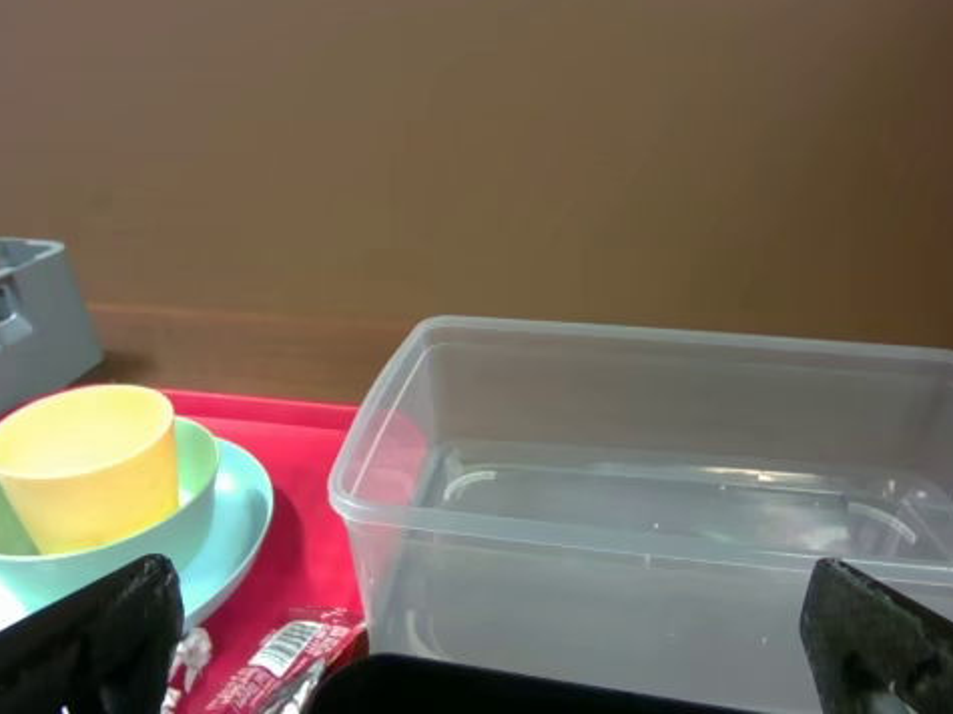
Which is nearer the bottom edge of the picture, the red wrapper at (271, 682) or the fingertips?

the red wrapper at (271, 682)

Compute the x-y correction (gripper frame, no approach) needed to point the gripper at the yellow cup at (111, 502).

16.5 cm left; 10.4 cm down

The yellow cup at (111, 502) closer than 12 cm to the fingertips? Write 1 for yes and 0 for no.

0

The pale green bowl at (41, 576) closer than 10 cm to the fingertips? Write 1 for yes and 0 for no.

0

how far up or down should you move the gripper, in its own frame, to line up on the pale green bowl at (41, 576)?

13.1 cm down

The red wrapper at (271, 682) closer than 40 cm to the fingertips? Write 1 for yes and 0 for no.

1

